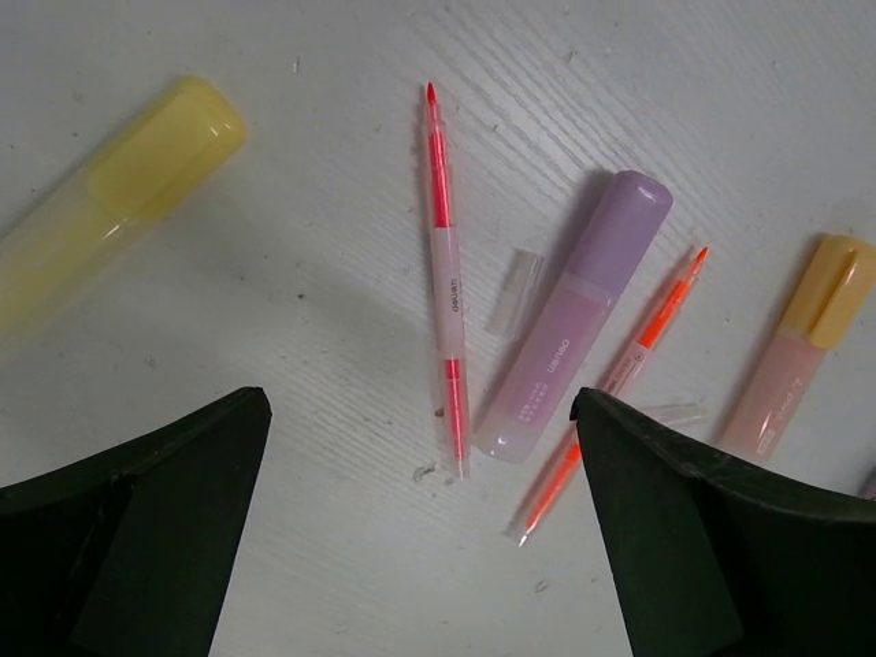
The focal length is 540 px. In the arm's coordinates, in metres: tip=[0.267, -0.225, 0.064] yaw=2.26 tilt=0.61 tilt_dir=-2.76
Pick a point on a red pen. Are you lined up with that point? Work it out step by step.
Red pen: at (441, 274)
Going straight down, the gripper lands at: (396, 337)
Offset right in the picture ≈ 0.016 m
Offset up in the picture ≈ 0.023 m
Picture right, in the arm's axes = (cos(yaw), sin(yaw)) = (cos(2.26), sin(2.26)) = (-0.636, 0.772)
Picture up, in the arm's axes = (-sin(yaw), cos(yaw)) = (-0.772, -0.636)
Move = offset right * picture right + offset up * picture up = 0.016 * (-0.636, 0.772) + 0.023 * (-0.772, -0.636) = (-0.028, -0.002) m
Goal = tip + move = (0.267, -0.225) + (-0.028, -0.002) = (0.239, -0.227) m
Distance to move = sqrt((-0.028)^2 + (-0.002)^2) = 0.028 m
Lined up (within 0.02 m)? 0.028 >= 0.02, so no
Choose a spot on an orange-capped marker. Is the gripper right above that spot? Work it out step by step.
Orange-capped marker: at (801, 342)
Going straight down, the gripper lands at: (396, 337)
Offset right in the picture ≈ 0.166 m
Offset up in the picture ≈ -0.010 m
Picture right, in the arm's axes = (cos(yaw), sin(yaw)) = (cos(2.26), sin(2.26)) = (-0.636, 0.772)
Picture up, in the arm's axes = (-sin(yaw), cos(yaw)) = (-0.772, -0.636)
Move = offset right * picture right + offset up * picture up = 0.166 * (-0.636, 0.772) + (-0.010) * (-0.772, -0.636) = (-0.098, 0.135) m
Goal = tip + move = (0.267, -0.225) + (-0.098, 0.135) = (0.169, -0.090) m
Distance to move = sqrt((-0.098)^2 + 0.135^2) = 0.167 m
Lined up (within 0.02 m)? 0.167 >= 0.02, so no
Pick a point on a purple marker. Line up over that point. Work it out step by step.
Purple marker: at (575, 336)
Going straight down, the gripper lands at: (396, 337)
Offset right in the picture ≈ 0.064 m
Offset up in the picture ≈ 0.000 m
Picture right, in the arm's axes = (cos(yaw), sin(yaw)) = (cos(2.26), sin(2.26)) = (-0.636, 0.772)
Picture up, in the arm's axes = (-sin(yaw), cos(yaw)) = (-0.772, -0.636)
Move = offset right * picture right + offset up * picture up = 0.064 * (-0.636, 0.772) + 0.000 * (-0.772, -0.636) = (-0.041, 0.049) m
Goal = tip + move = (0.267, -0.225) + (-0.041, 0.049) = (0.226, -0.176) m
Distance to move = sqrt((-0.041)^2 + 0.049^2) = 0.064 m
Lined up before the move (within 0.02 m)? 0.064 >= 0.02, so no
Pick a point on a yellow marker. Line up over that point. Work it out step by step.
Yellow marker: at (110, 192)
Going straight down, the gripper lands at: (396, 337)
Offset right in the picture ≈ -0.082 m
Offset up in the picture ≈ 0.055 m
Picture right, in the arm's axes = (cos(yaw), sin(yaw)) = (cos(2.26), sin(2.26)) = (-0.636, 0.772)
Picture up, in the arm's axes = (-sin(yaw), cos(yaw)) = (-0.772, -0.636)
Move = offset right * picture right + offset up * picture up = -0.082 * (-0.636, 0.772) + 0.055 * (-0.772, -0.636) = (0.010, -0.098) m
Goal = tip + move = (0.267, -0.225) + (0.010, -0.098) = (0.277, -0.323) m
Distance to move = sqrt(0.010^2 + (-0.098)^2) = 0.099 m
Lined up before the move (within 0.02 m)? 0.099 >= 0.02, so no
